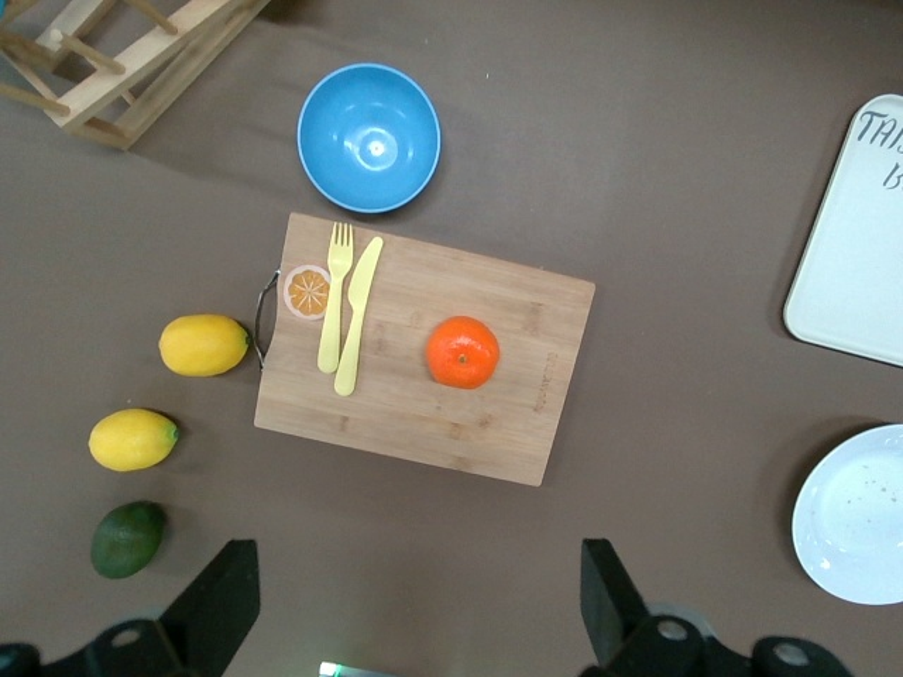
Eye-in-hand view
the blue bowl at (368, 123) width estimate = 13 centimetres
object width the dark green fruit = 7 centimetres
width across the orange at (462, 346) = 7 centimetres
the orange at (462, 346) distance from viewpoint = 53 centimetres
